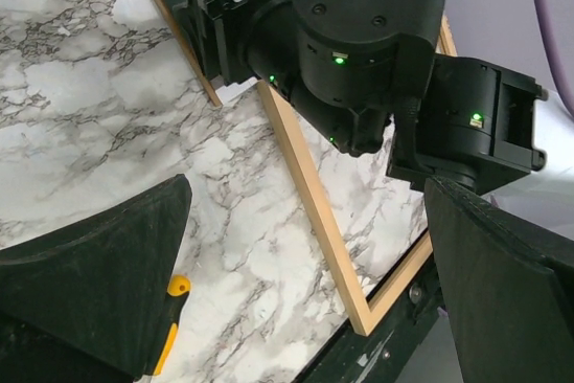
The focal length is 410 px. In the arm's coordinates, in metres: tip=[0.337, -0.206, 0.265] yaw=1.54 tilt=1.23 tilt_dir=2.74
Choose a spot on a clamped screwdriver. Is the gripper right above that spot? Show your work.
Clamped screwdriver: pixel (179, 289)
Where the gripper would land: (95, 205)
Offset right in the picture ≈ 0.067 m
Offset up in the picture ≈ -0.069 m
Picture right, in the arm's axes = (cos(yaw), sin(yaw)) = (cos(1.54), sin(1.54)) = (0.031, 1.000)
Picture up, in the arm's axes = (-sin(yaw), cos(yaw)) = (-1.000, 0.031)
Move = offset right × picture right + offset up × picture up = 0.067 × (0.031, 1.000) + (-0.069) × (-1.000, 0.031) = (0.071, 0.065) m
Goal = tip + move = (0.337, -0.206) + (0.071, 0.065) = (0.408, -0.141) m
Distance to move = √(0.071² + 0.065²) = 0.096 m
Lined up (within 0.02 m)? 0.096 ≥ 0.02, so no
